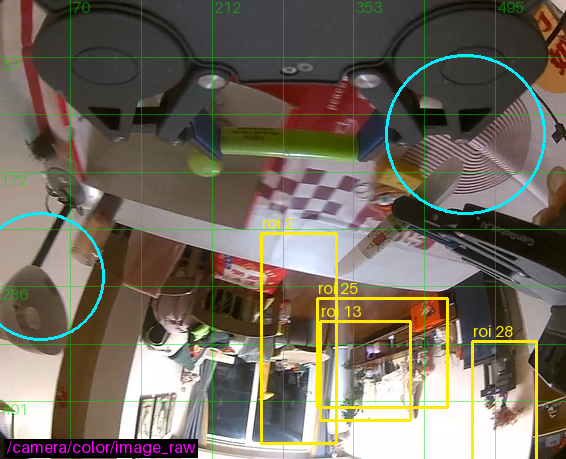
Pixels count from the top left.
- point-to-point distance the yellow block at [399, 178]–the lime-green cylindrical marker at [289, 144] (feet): 1
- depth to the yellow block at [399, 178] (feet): 1
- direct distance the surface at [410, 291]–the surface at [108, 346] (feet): 9
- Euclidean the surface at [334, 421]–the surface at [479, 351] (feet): 10
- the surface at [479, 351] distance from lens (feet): 5
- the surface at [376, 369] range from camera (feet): 11
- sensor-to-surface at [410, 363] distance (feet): 9
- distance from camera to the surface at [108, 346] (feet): 5
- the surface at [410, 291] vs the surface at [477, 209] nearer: surface at [477, 209]
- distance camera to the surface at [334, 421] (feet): 11
